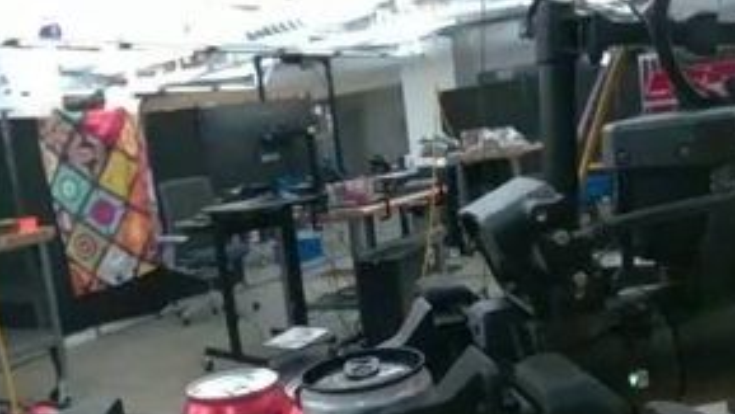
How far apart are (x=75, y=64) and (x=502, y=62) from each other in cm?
274.9

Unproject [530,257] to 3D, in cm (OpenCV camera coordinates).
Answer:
(6.5, 2.1, 33.6)

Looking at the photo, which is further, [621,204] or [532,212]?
[621,204]

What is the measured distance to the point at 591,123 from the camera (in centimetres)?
114.3

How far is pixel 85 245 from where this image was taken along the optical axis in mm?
5333

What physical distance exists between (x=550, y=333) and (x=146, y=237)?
5516 mm

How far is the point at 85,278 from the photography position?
5277 millimetres

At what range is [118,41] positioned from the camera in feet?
17.179

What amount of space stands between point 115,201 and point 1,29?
4.222ft

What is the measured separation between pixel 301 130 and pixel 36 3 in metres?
1.949

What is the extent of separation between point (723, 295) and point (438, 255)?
4552 mm

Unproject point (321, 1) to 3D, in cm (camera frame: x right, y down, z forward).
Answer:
(-30.5, -130.6, 541.9)

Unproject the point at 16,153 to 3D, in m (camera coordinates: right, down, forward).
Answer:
(-2.092, -0.318, 4.811)

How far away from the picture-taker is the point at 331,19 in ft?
17.901

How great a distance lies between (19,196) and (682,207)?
4942mm

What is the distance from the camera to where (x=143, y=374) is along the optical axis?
14.005 feet

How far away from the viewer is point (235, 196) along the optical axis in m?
4.501

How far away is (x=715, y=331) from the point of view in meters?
0.350

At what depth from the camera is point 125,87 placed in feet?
17.850
